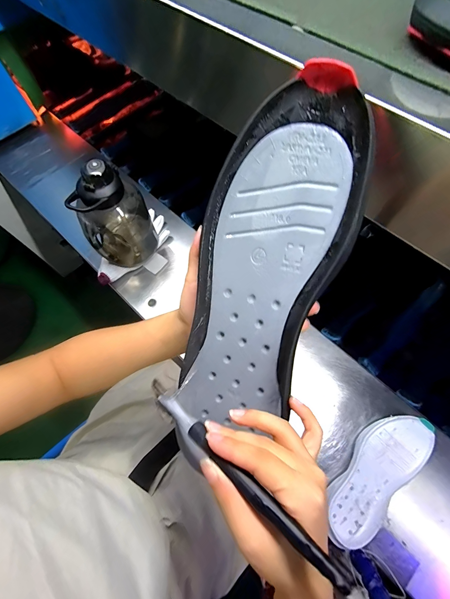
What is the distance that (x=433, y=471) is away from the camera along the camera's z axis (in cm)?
45.1

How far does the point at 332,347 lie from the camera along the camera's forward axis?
53.7 cm

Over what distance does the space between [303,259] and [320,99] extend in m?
0.118

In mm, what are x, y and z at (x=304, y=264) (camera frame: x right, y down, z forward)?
(69, -31, 237)

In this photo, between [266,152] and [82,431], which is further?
[82,431]

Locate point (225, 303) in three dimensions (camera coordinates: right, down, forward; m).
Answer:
(0.000, 0.004, 0.260)

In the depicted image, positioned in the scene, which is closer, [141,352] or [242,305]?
[242,305]

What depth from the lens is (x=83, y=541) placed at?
7.71 inches

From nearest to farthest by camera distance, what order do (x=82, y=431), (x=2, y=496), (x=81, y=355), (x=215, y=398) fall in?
1. (x=2, y=496)
2. (x=215, y=398)
3. (x=81, y=355)
4. (x=82, y=431)

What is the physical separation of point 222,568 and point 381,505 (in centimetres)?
25.4

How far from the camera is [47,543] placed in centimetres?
17.4

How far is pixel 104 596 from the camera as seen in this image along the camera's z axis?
0.180m

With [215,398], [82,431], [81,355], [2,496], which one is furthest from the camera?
[82,431]

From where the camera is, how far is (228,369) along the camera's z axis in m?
0.265

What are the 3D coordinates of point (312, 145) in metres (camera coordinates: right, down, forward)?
(0.069, -0.122, 0.214)

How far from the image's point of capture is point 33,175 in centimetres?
73.8

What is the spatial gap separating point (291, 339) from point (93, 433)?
1.267 feet

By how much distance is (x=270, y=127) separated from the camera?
21.9 cm

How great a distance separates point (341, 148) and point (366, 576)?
515 millimetres

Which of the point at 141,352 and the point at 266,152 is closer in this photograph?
the point at 266,152

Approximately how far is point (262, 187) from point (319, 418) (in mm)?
440

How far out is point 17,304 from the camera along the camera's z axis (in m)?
1.297

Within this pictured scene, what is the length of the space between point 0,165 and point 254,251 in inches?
35.10
